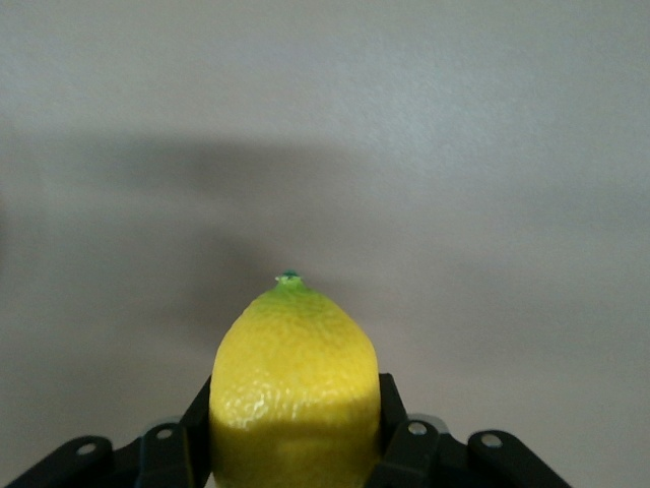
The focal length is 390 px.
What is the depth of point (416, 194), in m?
0.247
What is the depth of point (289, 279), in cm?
14.4
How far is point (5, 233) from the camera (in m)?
0.255
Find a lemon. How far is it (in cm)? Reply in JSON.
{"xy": [295, 386], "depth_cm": 11.0}
